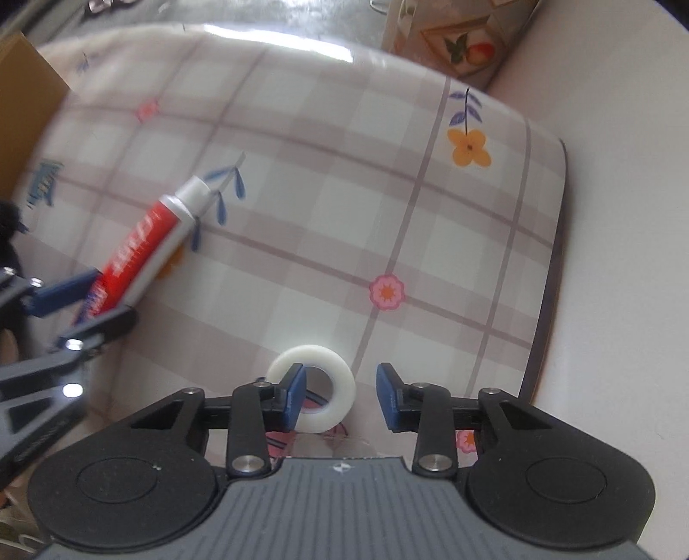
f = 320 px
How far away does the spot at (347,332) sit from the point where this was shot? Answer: 179 mm
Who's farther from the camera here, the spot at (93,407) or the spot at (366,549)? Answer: The spot at (93,407)
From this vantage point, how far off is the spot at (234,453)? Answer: 59 mm
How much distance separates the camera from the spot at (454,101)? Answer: 193 mm
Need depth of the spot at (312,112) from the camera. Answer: 190 mm
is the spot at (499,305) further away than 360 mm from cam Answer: No
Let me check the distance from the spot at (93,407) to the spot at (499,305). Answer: 279 mm
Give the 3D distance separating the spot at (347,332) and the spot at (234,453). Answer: 123 mm
